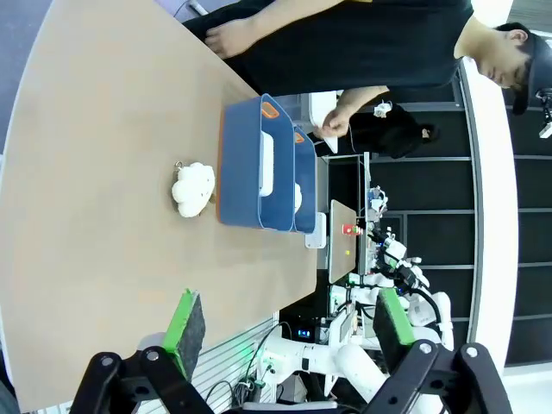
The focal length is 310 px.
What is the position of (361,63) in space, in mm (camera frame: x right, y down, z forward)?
(225, -388, 736)

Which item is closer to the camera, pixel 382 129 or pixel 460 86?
pixel 382 129

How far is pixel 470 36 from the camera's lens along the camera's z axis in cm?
62.8

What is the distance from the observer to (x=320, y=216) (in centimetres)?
113.9

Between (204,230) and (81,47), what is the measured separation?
0.376m

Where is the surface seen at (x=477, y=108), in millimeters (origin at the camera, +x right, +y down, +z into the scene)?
(2932, -1505, 3719)

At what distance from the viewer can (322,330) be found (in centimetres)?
223.4

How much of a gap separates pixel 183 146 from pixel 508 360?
4.698 meters

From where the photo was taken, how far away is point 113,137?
1.205 ft

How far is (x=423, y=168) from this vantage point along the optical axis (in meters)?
4.286

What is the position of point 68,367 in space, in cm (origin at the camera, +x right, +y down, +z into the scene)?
(-24.7, 18.6, 28.2)

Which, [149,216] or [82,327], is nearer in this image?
[82,327]

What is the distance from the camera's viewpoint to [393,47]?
67.7cm

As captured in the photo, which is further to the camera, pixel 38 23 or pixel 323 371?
pixel 323 371

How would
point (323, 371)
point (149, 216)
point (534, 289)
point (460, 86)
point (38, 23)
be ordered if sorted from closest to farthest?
point (38, 23)
point (149, 216)
point (323, 371)
point (534, 289)
point (460, 86)

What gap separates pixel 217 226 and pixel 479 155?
4.345m

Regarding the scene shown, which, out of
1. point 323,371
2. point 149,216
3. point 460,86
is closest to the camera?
point 149,216

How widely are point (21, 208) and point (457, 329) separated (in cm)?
486.0

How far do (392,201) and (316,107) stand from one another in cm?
344.5

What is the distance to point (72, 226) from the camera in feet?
1.021

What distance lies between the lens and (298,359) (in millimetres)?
1075

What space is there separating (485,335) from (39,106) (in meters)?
4.675

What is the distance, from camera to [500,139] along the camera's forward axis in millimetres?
3533
